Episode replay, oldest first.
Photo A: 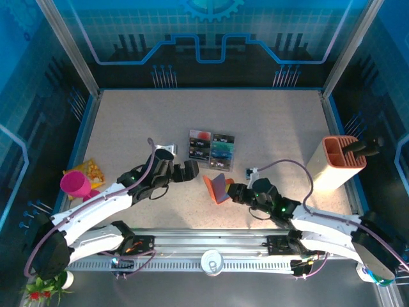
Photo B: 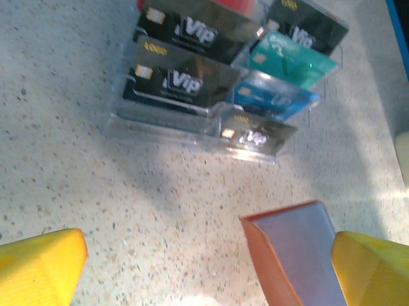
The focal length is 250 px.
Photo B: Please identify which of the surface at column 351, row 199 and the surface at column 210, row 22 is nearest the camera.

the surface at column 210, row 22

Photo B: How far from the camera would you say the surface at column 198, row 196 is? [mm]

242 mm

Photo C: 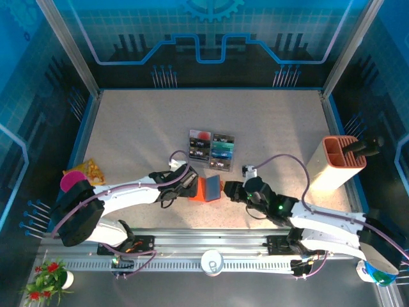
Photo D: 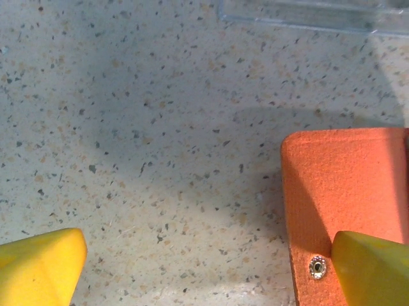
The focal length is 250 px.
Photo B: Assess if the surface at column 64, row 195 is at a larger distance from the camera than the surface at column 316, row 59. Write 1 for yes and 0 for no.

0

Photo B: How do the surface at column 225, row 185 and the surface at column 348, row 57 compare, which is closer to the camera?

the surface at column 225, row 185

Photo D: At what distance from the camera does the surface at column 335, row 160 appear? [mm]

103 mm

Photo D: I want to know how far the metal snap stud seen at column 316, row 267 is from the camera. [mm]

97 mm

